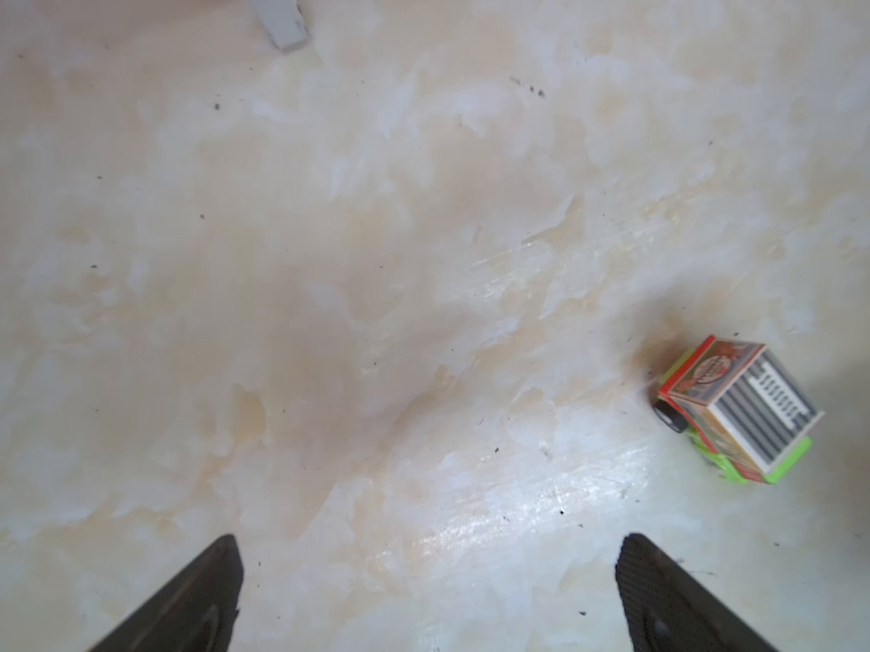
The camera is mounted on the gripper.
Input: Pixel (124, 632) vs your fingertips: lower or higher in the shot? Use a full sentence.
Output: Pixel (124, 632) is lower in the shot.
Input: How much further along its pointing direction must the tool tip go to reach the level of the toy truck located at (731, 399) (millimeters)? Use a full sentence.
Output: The gripper's remaining advance to be level with the toy truck located at (731, 399) is 39 mm.
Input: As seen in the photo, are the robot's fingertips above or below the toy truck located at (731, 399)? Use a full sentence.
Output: The robot's fingertips appear below the toy truck located at (731, 399) in the photo.
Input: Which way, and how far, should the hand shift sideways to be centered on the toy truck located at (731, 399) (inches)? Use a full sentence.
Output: The left-right offset of the toy truck located at (731, 399) with respect to the end effector is 3.8 in right.
